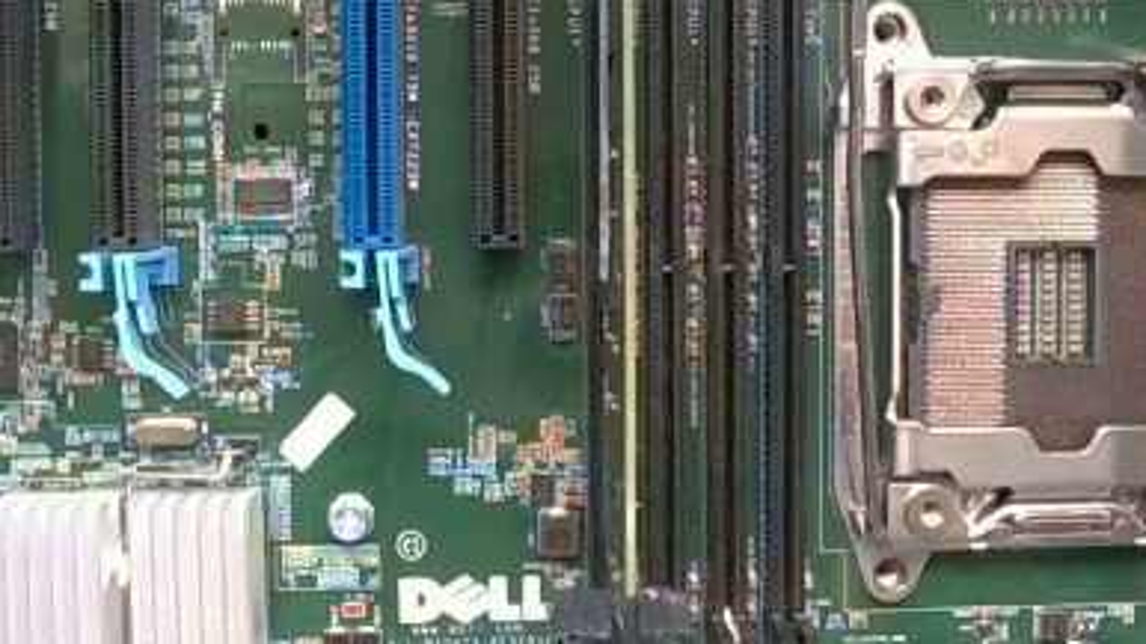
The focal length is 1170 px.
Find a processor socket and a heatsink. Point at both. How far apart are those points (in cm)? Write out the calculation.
Processor socket: pixel (1061, 238), depth ≈ 20.1 cm
Heatsink: pixel (126, 598), depth ≈ 19.0 cm
Gap across the image ≈ 16.8 cm
Depth gap = 20.1 − 19.0 = 1.1 cm
Straight-line distance = √(gap across the image² + depth gap²) = √(16.8² + 1.1²) = 16.8 cm
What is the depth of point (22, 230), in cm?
19.0
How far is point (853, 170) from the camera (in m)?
0.19
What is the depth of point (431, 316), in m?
0.20
